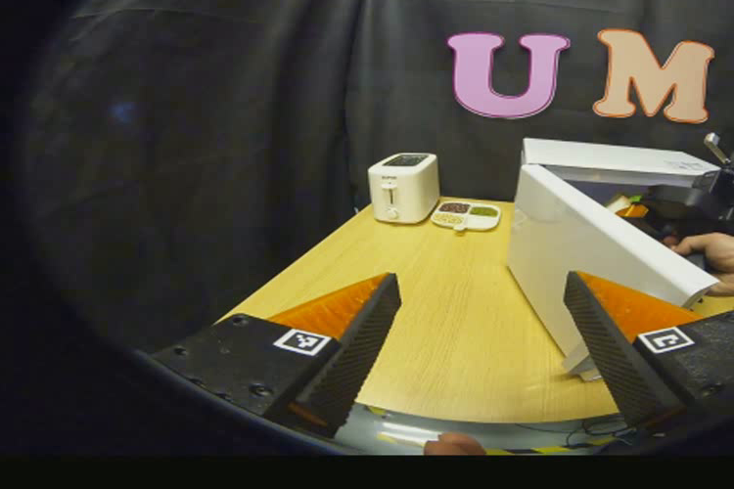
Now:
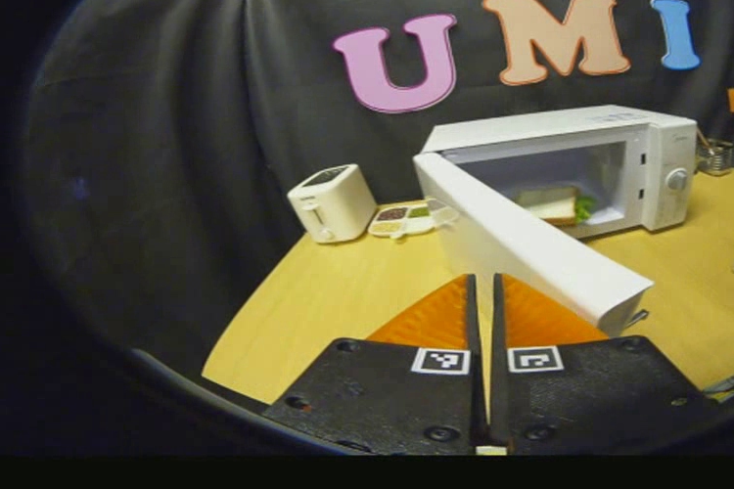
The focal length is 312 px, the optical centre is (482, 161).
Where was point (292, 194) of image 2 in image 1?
[373, 170]
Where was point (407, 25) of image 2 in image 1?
[523, 39]
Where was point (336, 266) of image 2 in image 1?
[392, 245]
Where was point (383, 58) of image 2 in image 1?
[491, 64]
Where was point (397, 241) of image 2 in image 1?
[458, 233]
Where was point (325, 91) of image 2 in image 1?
[424, 81]
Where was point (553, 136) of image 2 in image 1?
[641, 175]
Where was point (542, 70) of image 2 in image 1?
[631, 107]
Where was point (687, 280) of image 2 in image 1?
hidden
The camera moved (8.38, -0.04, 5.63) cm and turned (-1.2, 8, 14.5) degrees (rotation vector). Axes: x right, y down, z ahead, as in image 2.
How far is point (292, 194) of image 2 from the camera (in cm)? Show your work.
Match in image 1: (373, 170)
Lens distortion: too large to triangulate
Depth by eye ~ 55.6 cm
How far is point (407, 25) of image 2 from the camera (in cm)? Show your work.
Match in image 1: (523, 39)
Lens distortion: too large to triangulate
Depth by eye ~ 66.4 cm
